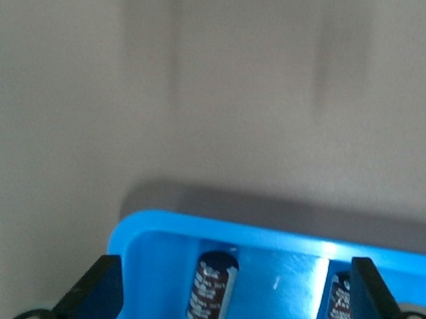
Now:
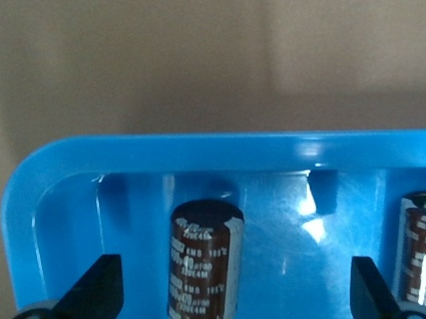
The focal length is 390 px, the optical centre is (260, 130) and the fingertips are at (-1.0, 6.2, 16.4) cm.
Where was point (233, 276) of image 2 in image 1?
[226, 300]
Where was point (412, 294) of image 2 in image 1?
out of view
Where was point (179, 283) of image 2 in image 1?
[196, 298]
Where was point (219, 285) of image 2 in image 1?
[217, 304]
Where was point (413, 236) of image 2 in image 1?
[333, 299]
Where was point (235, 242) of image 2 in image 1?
[230, 281]
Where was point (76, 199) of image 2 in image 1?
[146, 240]
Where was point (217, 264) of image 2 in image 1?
[218, 292]
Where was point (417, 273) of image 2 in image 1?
out of view
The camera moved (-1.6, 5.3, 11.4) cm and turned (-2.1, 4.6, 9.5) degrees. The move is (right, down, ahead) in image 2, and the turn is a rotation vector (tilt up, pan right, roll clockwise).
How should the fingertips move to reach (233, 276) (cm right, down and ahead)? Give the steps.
Same point in image 1: (226, 300)
Lens distortion: small, but the shift is too small to rely on once the turn is undone
Depth ≈ 15.9 cm
Right of the camera = (x − centre x) × depth / focal length = (233 − 260) × 15.9 / 390 = -1.1 cm
Down from the camera = (y − centre y) × depth / focal length = (276 − 130) × 15.9 / 390 = 6.0 cm
From the fingertips = (right, down, depth) − fingertips = (-1.1, 6.0, 15.9) − (-1.0, 6.2, 16.4) = (-0.1, -0.2, -0.5) cm
Between the fingers? yes
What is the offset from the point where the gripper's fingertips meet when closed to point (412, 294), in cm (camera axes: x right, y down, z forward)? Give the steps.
Same point in image 1: out of view, so can't triangulate
Depth ≈ 15.8 cm
Right of the camera = (x − centre x) × depth / focal length = (412 − 260) × 15.8 / 390 = 6.2 cm
Down from the camera = (y − centre y) × depth / focal length = (294 − 130) × 15.8 / 390 = 6.6 cm
From the fingertips = (right, down, depth) − fingertips = (6.2, 6.6, 15.8) − (-1.0, 6.2, 16.4) = (7.2, 0.4, -0.6) cm
Between the fingers? no
